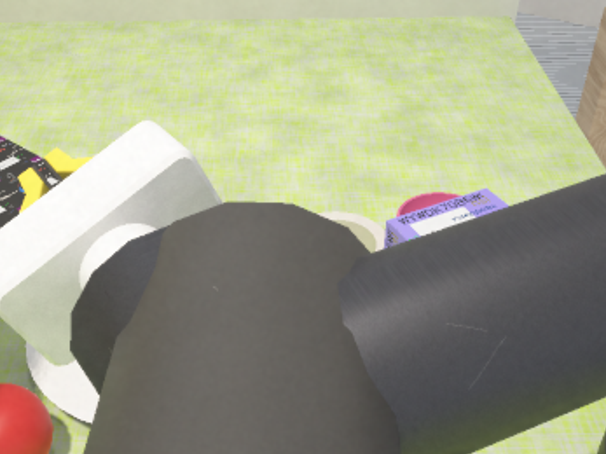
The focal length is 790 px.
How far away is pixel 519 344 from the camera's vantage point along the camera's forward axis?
265mm

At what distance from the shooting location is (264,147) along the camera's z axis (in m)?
0.961

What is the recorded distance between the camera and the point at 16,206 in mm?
806

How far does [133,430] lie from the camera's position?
220 millimetres

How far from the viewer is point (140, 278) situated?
0.286 m

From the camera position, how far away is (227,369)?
0.228 meters

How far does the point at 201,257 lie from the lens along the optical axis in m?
0.274

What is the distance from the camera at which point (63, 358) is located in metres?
0.361
